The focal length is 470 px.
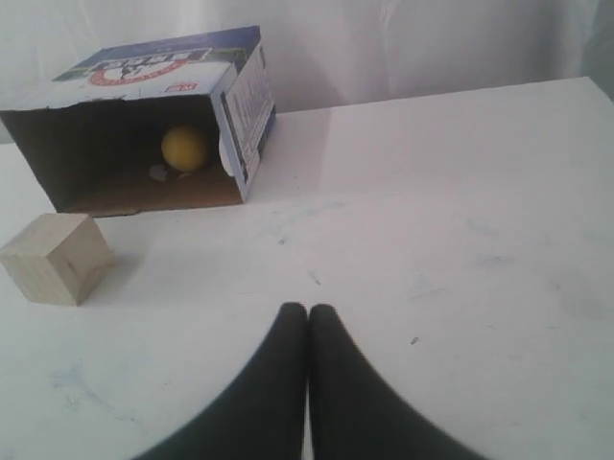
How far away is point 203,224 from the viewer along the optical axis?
52.3 centimetres

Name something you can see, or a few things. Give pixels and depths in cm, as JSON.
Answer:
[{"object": "box", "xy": [153, 66], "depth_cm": 56.0}, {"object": "ball", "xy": [184, 148], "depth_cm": 60.1}, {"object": "cube", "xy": [56, 257], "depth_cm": 41.9}]

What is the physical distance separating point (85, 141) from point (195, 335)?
0.336 m

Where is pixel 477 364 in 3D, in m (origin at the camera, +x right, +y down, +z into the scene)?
(0.120, 0.108, 0.333)

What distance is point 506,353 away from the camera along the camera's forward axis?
0.337 metres

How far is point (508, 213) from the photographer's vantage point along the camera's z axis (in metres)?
0.458

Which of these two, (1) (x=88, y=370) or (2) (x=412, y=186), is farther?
(2) (x=412, y=186)

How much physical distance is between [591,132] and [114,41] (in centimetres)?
68.1

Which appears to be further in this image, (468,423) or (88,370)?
(88,370)

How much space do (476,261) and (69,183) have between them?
1.541 feet

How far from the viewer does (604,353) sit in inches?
12.79

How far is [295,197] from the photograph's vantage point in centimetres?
53.8

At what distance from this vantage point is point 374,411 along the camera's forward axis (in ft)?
0.232

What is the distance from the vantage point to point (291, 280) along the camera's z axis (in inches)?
16.92

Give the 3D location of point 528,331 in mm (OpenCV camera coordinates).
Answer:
(162, 88, 348)

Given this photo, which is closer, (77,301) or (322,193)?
(77,301)

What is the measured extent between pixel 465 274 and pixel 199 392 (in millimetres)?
234

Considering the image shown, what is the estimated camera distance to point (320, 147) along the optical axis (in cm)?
62.5
